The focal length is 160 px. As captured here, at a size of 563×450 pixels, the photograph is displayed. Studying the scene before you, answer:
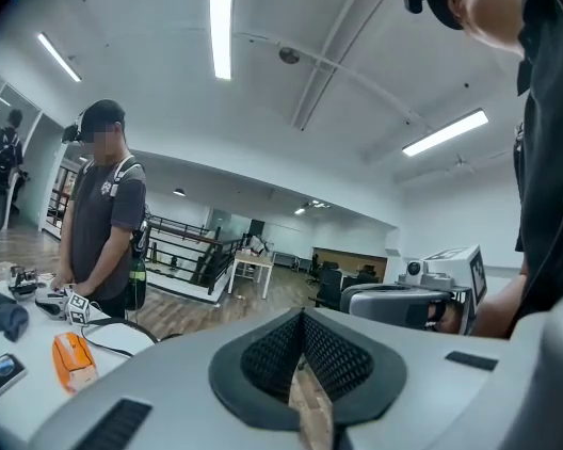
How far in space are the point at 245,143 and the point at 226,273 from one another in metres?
3.080

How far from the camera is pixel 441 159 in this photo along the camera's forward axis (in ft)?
6.393

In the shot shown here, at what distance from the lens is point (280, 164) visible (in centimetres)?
273.9

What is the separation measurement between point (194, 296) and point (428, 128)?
4.215 meters

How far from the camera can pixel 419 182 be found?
8.878 feet

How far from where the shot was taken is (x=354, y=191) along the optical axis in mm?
2966

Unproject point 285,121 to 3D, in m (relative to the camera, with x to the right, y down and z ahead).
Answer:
(0.037, -2.003, 2.805)

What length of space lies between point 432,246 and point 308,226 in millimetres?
3611

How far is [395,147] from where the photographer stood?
7.516 ft

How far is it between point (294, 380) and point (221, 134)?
3546 millimetres

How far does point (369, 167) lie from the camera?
3.092 metres

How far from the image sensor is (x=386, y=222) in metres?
3.025

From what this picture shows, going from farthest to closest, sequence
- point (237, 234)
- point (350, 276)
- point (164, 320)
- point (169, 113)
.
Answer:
point (237, 234), point (350, 276), point (169, 113), point (164, 320)

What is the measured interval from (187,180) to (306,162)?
3703 mm

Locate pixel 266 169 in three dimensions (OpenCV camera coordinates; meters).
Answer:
(-0.272, -0.955, 2.677)

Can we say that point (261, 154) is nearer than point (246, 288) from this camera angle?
Yes

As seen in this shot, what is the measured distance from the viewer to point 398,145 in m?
2.258

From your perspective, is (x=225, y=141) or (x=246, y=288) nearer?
(x=225, y=141)

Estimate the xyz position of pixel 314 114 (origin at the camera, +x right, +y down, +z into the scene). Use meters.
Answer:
(0.514, -1.891, 2.405)

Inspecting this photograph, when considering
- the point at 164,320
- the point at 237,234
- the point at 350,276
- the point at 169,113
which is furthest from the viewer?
the point at 237,234

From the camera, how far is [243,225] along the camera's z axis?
16.868 ft

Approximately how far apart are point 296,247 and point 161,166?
499.5 cm

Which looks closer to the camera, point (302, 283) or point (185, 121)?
point (185, 121)
